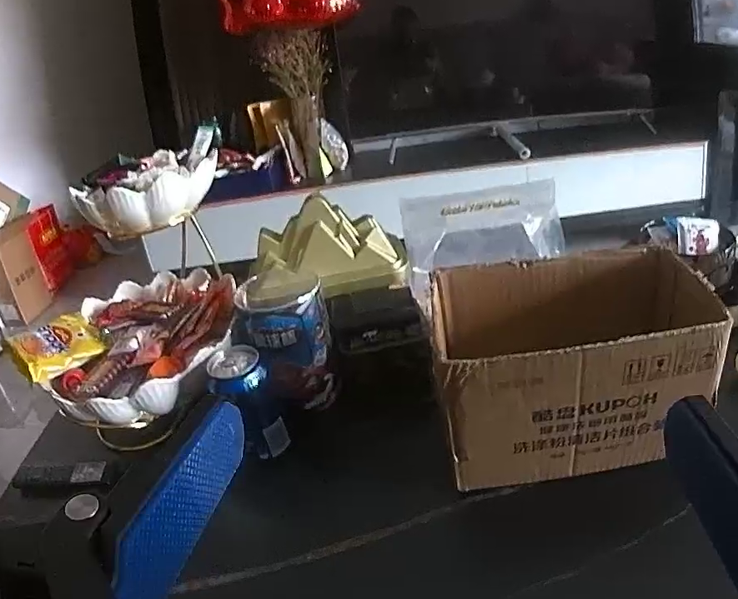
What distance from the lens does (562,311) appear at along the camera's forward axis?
486 millimetres

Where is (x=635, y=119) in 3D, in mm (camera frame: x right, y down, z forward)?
(999, -679, 1663)

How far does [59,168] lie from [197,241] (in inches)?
64.47

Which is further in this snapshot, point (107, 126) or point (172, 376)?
point (107, 126)

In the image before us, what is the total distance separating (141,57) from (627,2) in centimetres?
349.8

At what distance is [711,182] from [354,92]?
1298 mm

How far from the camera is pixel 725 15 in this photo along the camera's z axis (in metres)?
1.291

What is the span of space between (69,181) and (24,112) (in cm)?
53.4

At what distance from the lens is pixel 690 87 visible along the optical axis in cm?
145.4

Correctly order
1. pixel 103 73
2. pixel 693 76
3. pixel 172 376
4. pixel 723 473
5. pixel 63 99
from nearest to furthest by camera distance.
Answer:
pixel 723 473
pixel 172 376
pixel 693 76
pixel 63 99
pixel 103 73

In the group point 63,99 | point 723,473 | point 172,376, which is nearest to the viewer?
point 723,473

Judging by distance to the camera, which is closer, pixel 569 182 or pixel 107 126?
pixel 569 182

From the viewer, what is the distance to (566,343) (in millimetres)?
504

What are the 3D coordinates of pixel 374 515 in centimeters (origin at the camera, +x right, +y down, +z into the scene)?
(0.0, 19.1, 42.6)

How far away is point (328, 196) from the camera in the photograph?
1.548 meters

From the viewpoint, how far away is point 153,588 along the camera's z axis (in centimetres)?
8.1

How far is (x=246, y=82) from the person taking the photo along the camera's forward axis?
170.5 cm

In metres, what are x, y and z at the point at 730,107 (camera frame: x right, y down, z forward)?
(1.212, -0.646, 1.332)

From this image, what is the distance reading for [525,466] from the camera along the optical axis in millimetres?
404

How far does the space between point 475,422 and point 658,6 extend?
187.4 cm

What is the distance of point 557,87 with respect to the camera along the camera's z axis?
162.5 cm

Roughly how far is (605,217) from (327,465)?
1398mm

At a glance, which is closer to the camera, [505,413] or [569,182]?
[505,413]
